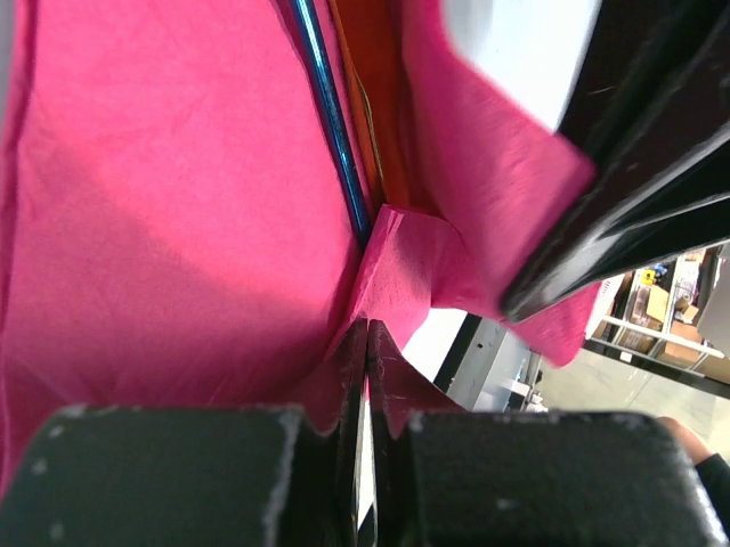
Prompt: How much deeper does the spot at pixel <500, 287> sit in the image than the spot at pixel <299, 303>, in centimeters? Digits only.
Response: 2

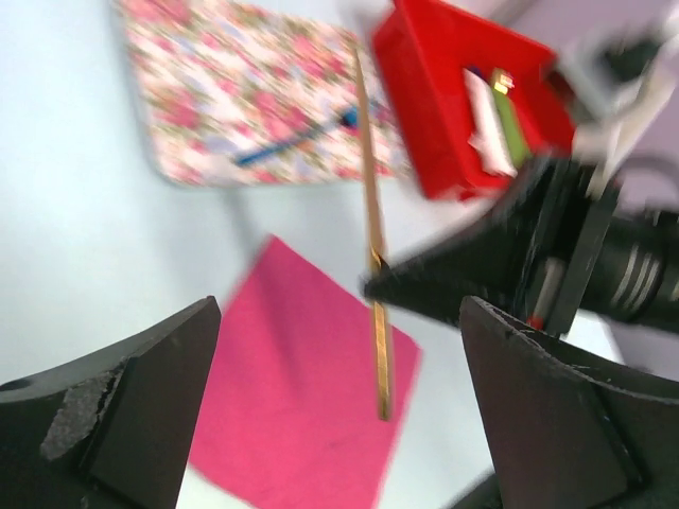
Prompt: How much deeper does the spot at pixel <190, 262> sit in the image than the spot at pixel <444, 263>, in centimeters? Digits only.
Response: 11

